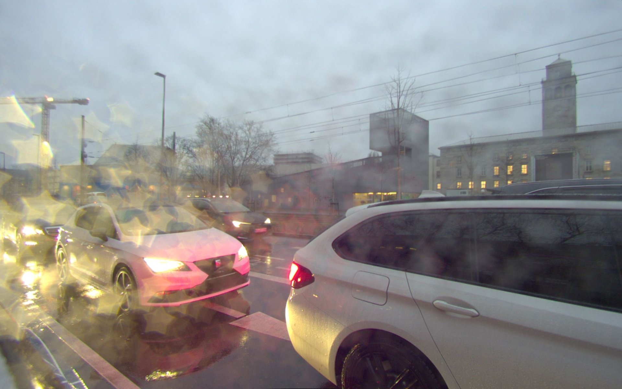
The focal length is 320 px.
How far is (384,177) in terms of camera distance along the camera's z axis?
4372 cm

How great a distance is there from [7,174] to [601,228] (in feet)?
218

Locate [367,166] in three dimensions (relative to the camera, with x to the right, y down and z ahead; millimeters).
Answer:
(8654, -3731, 45451)

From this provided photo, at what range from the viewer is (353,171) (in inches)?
1855

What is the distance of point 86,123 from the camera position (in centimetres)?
3398

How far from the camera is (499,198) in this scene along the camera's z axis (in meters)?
1.79

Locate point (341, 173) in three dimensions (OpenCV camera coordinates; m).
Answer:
(5.33, -2.87, 48.59)

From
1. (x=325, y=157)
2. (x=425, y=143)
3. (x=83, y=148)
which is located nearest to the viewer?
(x=325, y=157)

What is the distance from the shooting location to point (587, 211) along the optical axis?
61.0 inches

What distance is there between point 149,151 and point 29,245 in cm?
6963

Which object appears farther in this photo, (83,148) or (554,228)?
(83,148)

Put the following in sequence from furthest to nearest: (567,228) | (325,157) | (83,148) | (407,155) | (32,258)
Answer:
(407,155), (83,148), (325,157), (32,258), (567,228)

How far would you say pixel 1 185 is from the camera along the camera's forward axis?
53.6m

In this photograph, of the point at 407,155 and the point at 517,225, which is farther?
the point at 407,155

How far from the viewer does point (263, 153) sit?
78799 mm

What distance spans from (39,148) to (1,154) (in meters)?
20.9

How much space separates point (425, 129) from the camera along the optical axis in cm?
4854

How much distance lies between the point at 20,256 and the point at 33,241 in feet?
1.48

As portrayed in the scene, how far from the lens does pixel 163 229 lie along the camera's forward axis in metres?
6.00

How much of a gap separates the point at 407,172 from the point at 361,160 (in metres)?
6.61

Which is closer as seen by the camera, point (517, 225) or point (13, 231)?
point (517, 225)

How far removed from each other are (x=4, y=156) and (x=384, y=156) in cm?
5963

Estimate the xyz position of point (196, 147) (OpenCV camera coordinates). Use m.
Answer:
(-21.47, -8.80, 63.33)
